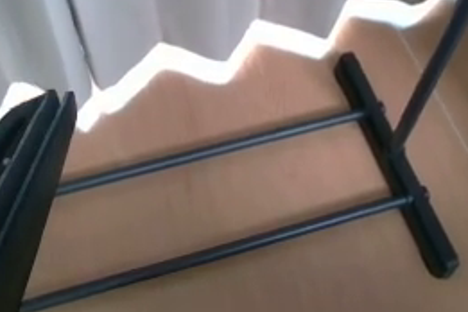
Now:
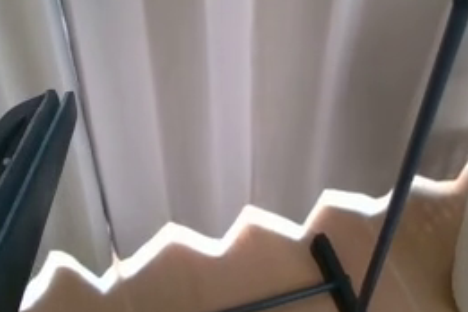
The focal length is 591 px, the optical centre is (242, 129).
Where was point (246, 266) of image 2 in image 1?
[254, 92]
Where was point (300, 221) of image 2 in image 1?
[323, 34]
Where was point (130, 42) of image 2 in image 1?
out of view
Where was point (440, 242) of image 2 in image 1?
out of view
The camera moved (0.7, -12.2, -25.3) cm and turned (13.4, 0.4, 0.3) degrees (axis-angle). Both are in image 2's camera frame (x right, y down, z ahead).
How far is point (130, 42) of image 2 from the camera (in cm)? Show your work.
Match in image 1: out of view, so can't triangulate
Depth ≈ 87.4 cm
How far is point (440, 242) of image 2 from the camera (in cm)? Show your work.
Match in image 1: out of view, so can't triangulate
Depth ≈ 133.2 cm
